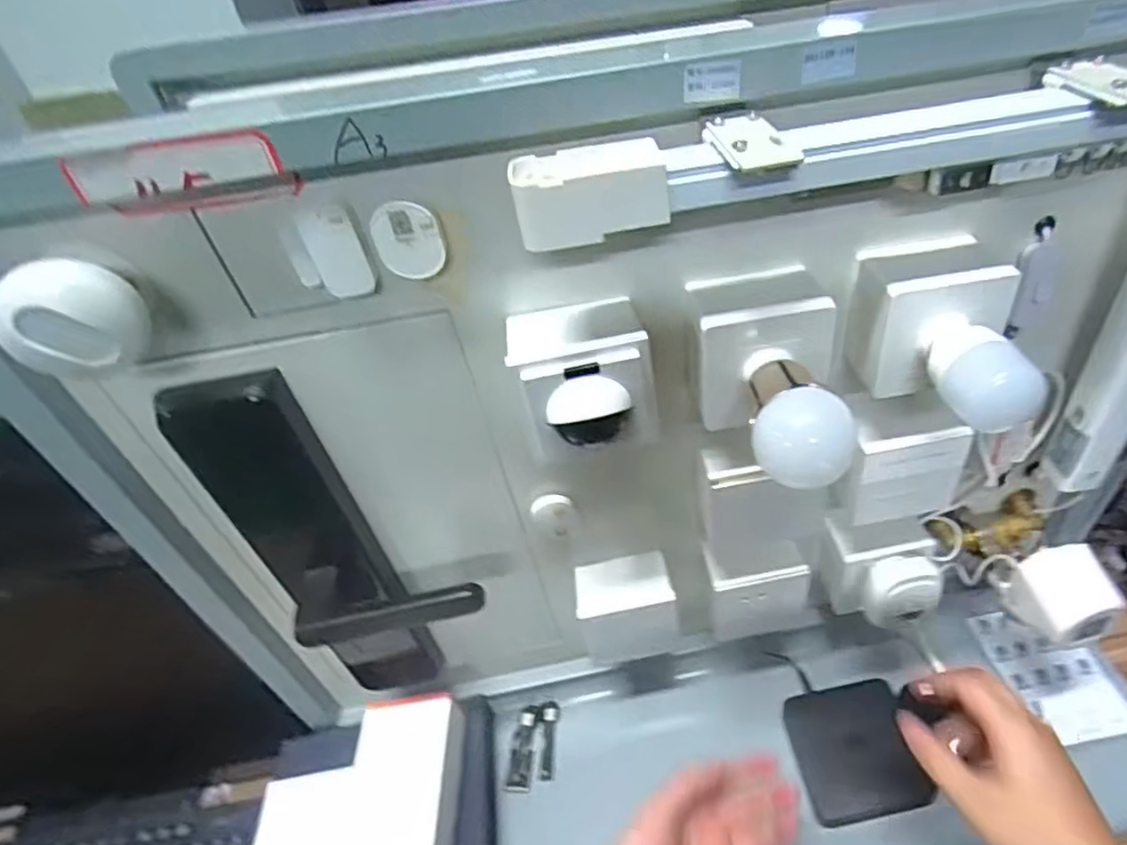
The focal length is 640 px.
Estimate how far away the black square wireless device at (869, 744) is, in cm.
61.3
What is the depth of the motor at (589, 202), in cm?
34.0
